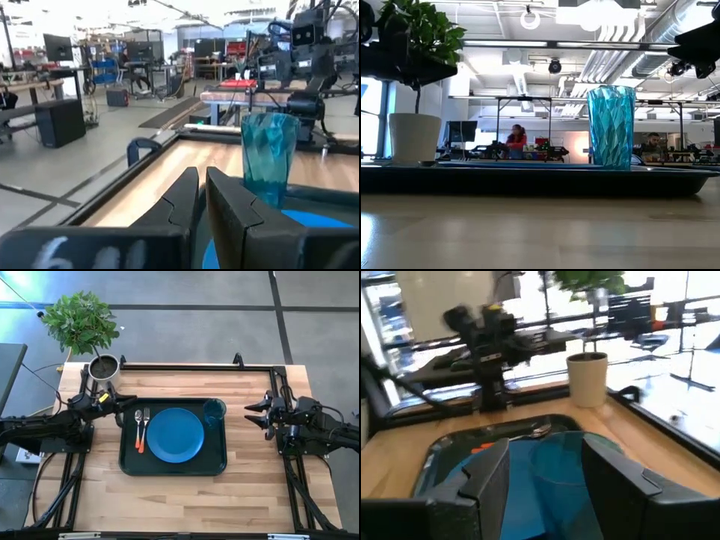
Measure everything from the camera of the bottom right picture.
Operator: The cup @ column 560, row 457 — how much sideways and how much up or down to line up in inches?
Robot: 1.0 in to the right / 3.4 in down
Operator: Distance the end effector must still advance to come level with the cup @ column 560, row 457 in inches?
Robot: 5.0 in
